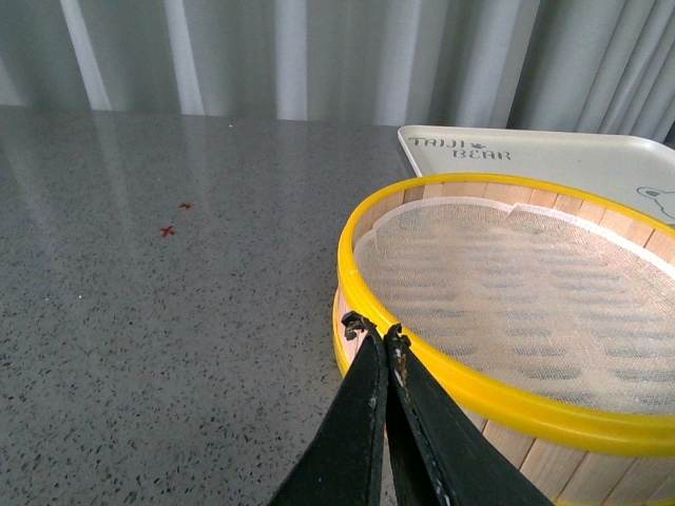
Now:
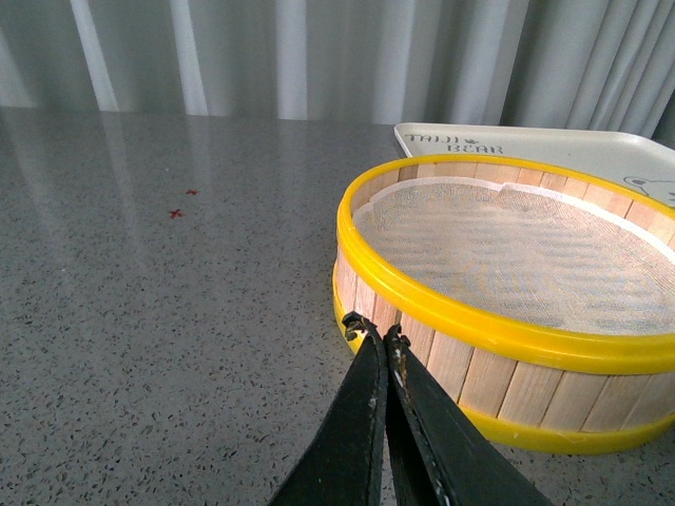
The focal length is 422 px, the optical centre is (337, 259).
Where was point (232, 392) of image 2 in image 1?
[224, 450]
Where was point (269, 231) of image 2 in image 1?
[266, 252]
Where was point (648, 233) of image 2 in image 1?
[669, 266]
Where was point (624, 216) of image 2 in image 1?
[644, 245]
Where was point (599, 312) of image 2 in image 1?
[619, 359]
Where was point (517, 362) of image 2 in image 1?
[535, 438]
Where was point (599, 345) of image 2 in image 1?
[629, 428]
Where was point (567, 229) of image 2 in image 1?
[582, 255]
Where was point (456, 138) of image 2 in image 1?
[462, 142]
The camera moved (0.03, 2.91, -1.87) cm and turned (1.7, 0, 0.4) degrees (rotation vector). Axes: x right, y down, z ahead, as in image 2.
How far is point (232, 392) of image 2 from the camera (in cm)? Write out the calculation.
In image 1: (224, 450)
Lens distortion: small
Corrected for the turn = (224, 450) rotated by (-1.7, 0, -0.4) degrees = (224, 466)
Shift in y = 466 - 392 = 74 px
Pixels from centre = 466 - 259 = 207 px
Depth = (focal length * move down - pixels from centre * move ahead) / shift = (422 * 2.91 - 207 * (-1.87)) / 74 = (1228.02 - (-387.09)) / 74 = 1615.11 / 74 = 21.8 cm
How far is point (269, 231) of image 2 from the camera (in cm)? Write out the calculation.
In image 1: (266, 252)
Lens distortion: small
Corrected for the turn = (266, 252) rotated by (-1.7, 0, -0.4) degrees = (266, 265)
Shift in y = 265 - 231 = 34 px
Pixels from centre = 265 - 259 = 6 px
Depth = (focal length * move down - pixels from centre * move ahead) / shift = (422 * 2.91 - 6 * (-1.87)) / 34 = (1228.02 - (-11.22)) / 34 = 1239.24 / 34 = 36.4 cm
